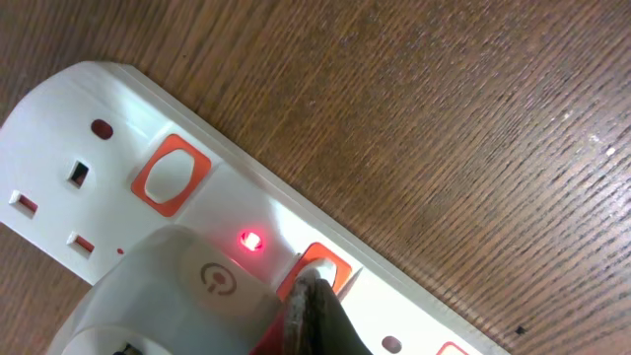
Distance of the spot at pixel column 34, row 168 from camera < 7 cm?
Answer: No.
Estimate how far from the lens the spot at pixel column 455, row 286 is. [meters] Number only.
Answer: 0.119
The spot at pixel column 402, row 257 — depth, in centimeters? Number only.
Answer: 11.9
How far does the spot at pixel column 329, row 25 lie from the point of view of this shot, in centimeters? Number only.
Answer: 10.2
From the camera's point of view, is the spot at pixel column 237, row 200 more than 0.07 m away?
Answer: Yes.
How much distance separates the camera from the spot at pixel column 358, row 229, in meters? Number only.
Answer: 0.118
